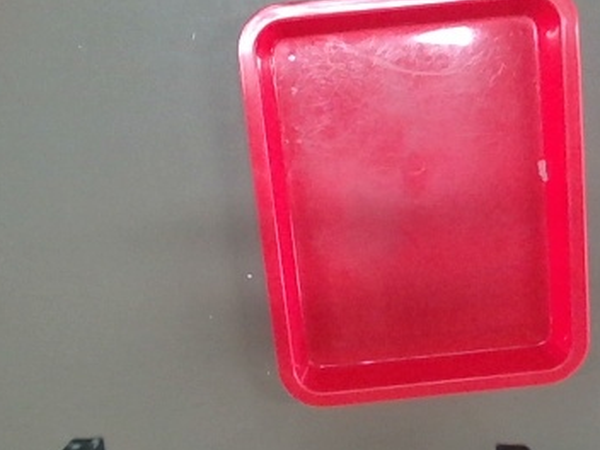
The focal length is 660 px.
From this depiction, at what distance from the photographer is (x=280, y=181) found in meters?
0.548

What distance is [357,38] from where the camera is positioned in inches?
21.06

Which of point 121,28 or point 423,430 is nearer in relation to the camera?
point 121,28

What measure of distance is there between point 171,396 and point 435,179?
0.306 m

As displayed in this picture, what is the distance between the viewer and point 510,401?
0.589 metres

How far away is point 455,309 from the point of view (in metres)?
0.574

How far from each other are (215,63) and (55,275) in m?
0.231

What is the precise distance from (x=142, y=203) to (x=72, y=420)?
21.4 cm

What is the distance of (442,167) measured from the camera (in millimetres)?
551

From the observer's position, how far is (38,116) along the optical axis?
22.19 inches

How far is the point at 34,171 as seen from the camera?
573 mm

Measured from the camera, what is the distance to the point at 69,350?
0.604 m

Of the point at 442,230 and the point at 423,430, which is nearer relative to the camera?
the point at 442,230

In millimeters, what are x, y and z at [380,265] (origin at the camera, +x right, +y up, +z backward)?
(71, -35, -571)

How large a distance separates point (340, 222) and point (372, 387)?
0.144 meters

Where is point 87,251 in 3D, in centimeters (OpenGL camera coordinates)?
(-18.2, -2.3, -58.5)

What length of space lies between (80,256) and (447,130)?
0.332 meters

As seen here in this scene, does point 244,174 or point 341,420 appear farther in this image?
point 341,420

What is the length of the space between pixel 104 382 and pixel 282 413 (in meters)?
0.162

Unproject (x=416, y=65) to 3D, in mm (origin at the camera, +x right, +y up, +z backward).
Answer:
(96, 131, -536)

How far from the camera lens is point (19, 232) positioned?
23.03 inches
